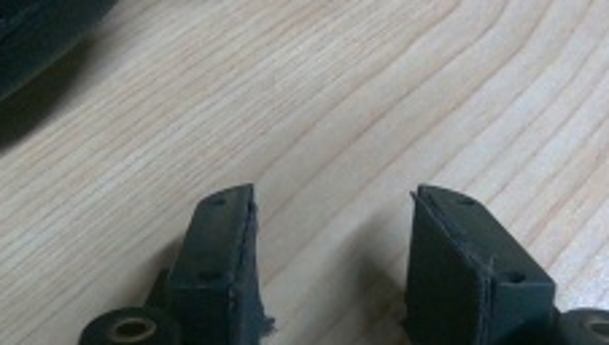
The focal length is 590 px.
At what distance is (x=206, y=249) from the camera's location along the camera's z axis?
0.08 metres

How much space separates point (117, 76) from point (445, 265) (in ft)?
0.29

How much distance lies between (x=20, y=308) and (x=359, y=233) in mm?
67

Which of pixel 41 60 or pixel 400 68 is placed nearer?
pixel 41 60

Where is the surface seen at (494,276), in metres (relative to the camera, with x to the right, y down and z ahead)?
(0.023, 0.013, 0.071)

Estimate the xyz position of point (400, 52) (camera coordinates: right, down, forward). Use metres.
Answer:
(0.022, -0.028, 0.140)

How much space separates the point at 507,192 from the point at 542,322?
5.4 centimetres

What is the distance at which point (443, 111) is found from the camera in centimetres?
13.2

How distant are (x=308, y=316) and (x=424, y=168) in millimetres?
40

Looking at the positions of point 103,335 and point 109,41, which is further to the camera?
point 109,41

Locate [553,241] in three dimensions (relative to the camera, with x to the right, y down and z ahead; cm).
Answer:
(4.9, 1.4, 11.7)

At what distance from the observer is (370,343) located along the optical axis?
105 mm

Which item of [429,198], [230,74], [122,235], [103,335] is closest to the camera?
[103,335]

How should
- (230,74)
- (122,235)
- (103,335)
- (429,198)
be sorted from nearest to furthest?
(103,335) < (429,198) < (122,235) < (230,74)

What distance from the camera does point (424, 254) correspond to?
3.48 inches

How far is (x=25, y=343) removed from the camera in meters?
0.10

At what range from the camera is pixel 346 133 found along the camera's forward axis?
0.420 feet

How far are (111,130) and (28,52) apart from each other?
0.03 m

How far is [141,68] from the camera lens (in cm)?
13.6

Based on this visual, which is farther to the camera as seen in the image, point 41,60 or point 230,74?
point 230,74

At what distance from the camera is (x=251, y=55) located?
13.8 cm

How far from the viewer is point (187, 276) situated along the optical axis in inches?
2.83
